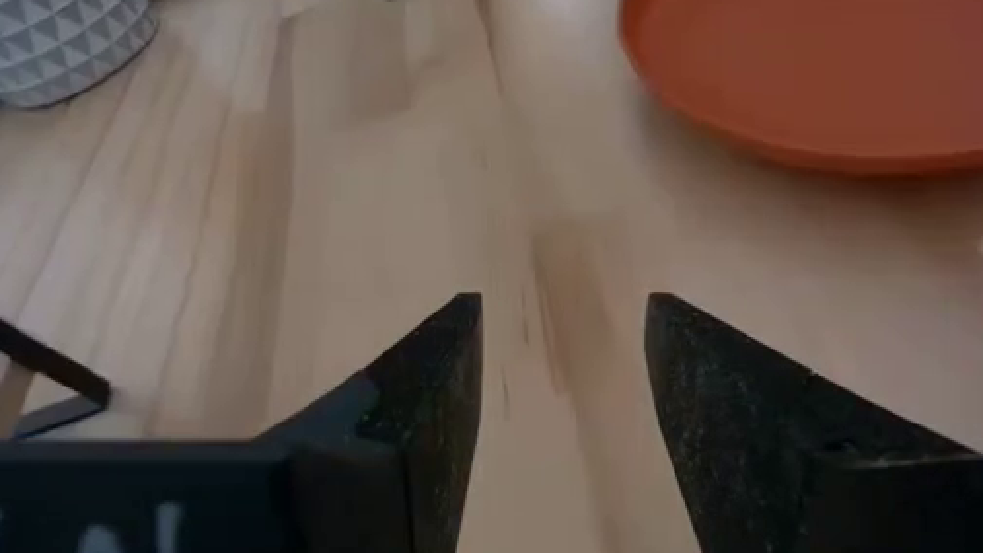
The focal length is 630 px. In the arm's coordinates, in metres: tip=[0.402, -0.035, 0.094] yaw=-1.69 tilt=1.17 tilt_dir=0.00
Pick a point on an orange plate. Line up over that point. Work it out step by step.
Orange plate: pixel (878, 18)
Going straight down, the gripper lands at: (651, 527)
Offset right in the picture ≈ 0.133 m
Offset up in the picture ≈ 0.195 m
Picture right, in the arm's axes = (cos(yaw), sin(yaw)) = (cos(-1.69), sin(-1.69)) = (-0.119, -0.993)
Picture up, in the arm's axes = (-sin(yaw), cos(yaw)) = (0.993, -0.119)
Move = offset right * picture right + offset up * picture up = 0.133 * (-0.119, -0.993) + 0.195 * (0.993, -0.119) = (0.178, -0.155) m
Target = tip + move = (0.402, -0.035) + (0.178, -0.155) = (0.580, -0.190) m
Length of the move = sqrt(0.178^2 + (-0.155)^2) = 0.236 m
Lined up to begin with (within 0.02 m)? 0.236 >= 0.02, so no
